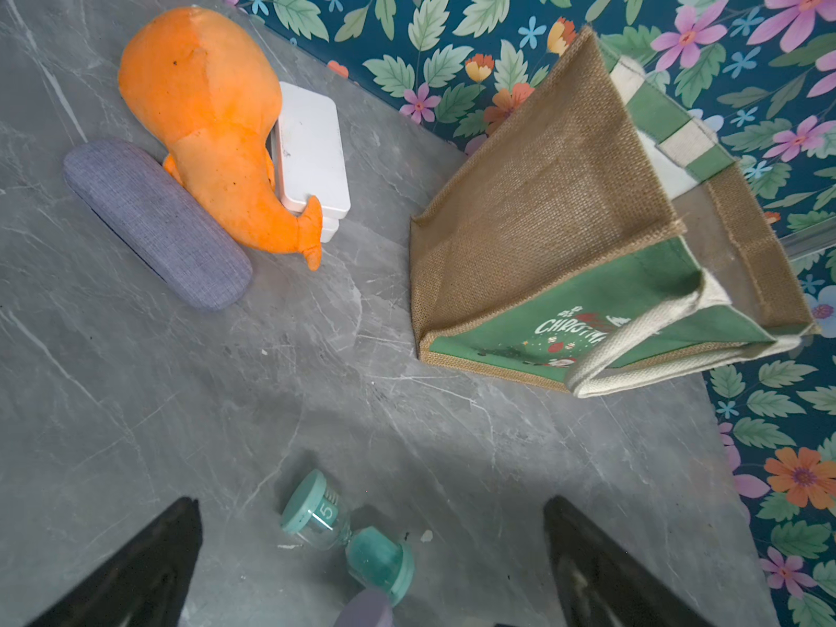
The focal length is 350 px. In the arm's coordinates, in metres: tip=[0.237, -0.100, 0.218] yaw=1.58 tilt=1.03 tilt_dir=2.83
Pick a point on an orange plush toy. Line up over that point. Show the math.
Orange plush toy: pixel (197, 77)
Going straight down, the gripper lands at: (246, 511)
Error right in the picture ≈ -0.099 m
Error up in the picture ≈ 0.279 m
Picture right, in the arm's axes = (cos(yaw), sin(yaw)) = (cos(1.58), sin(1.58)) = (-0.009, 1.000)
Picture up, in the arm's axes = (-sin(yaw), cos(yaw)) = (-1.000, -0.009)
Move = error right × picture right + error up × picture up = -0.099 × (-0.009, 1.000) + 0.279 × (-1.000, -0.009) = (-0.278, -0.102) m
New position = tip + move = (0.237, -0.100) + (-0.278, -0.102) = (-0.041, -0.202) m
Distance to move = √((-0.278)² + (-0.102)²) = 0.296 m
Lined up before moving (within 0.02 m)? 0.296 ≥ 0.02, so no
